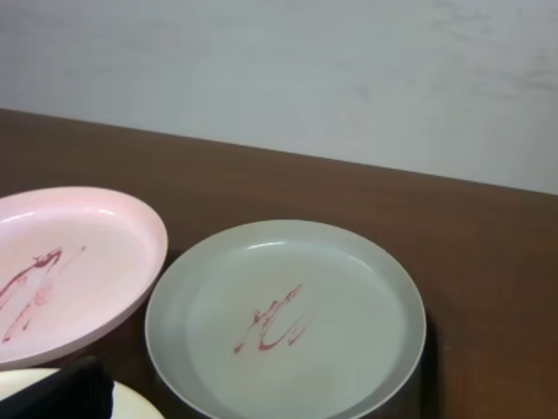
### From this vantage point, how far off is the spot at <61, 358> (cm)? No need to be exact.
32 centimetres

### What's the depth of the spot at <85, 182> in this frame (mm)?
548 millimetres

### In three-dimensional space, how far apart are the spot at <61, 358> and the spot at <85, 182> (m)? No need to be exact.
0.27 metres

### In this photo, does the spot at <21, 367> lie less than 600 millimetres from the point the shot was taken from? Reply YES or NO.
YES

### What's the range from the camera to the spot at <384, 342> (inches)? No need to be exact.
13 inches

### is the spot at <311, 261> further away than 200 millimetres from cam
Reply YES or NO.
YES

